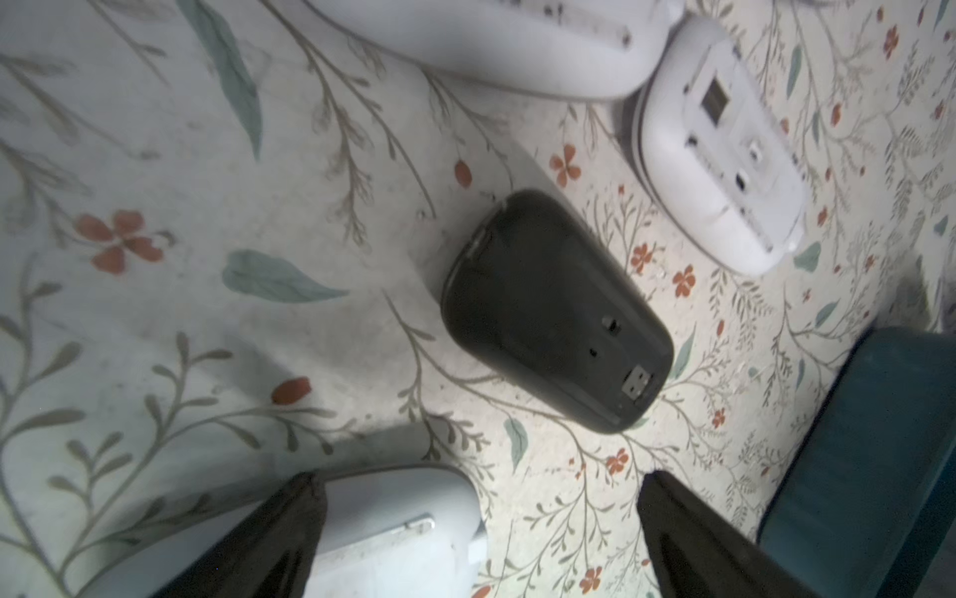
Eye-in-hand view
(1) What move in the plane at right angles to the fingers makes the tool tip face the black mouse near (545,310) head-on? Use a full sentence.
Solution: Before approaching the black mouse near (545,310), the arm must first move 2.1 cm right and 3.8 cm up.
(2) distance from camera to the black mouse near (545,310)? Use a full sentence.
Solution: The black mouse near (545,310) has a depth from the camera of 10.4 cm.
